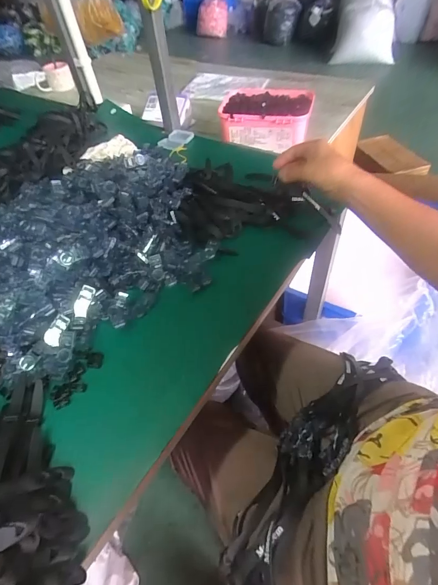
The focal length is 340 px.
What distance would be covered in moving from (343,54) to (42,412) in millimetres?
2782

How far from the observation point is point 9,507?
28.8cm

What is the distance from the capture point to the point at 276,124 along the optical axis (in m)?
0.73

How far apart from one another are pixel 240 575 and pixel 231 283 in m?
0.37

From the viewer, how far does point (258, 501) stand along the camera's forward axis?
0.42 meters

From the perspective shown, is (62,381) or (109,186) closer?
(62,381)

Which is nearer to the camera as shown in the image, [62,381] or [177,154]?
[62,381]

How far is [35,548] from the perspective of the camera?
27.7 cm

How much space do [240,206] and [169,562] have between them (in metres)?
0.92

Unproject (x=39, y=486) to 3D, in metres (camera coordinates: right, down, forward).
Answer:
(-0.167, 0.179, 0.312)

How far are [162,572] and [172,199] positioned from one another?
927mm

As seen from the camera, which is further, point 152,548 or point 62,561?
point 152,548

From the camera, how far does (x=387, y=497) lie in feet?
1.05

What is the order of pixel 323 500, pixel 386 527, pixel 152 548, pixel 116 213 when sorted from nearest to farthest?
pixel 386 527 < pixel 323 500 < pixel 116 213 < pixel 152 548

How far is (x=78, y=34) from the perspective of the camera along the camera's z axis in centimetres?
87.4

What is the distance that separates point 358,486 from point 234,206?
1.372ft

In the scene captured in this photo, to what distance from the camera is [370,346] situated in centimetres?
79.4

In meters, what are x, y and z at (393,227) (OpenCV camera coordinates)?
(0.226, -0.084, 0.438)

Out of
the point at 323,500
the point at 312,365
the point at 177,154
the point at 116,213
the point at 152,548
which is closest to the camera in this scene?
the point at 323,500

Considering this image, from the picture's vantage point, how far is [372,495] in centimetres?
33.7

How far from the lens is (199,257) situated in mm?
508

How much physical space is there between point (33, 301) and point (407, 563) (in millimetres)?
478

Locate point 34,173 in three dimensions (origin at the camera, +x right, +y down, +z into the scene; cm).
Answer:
(-39.3, -25.3, 72.0)
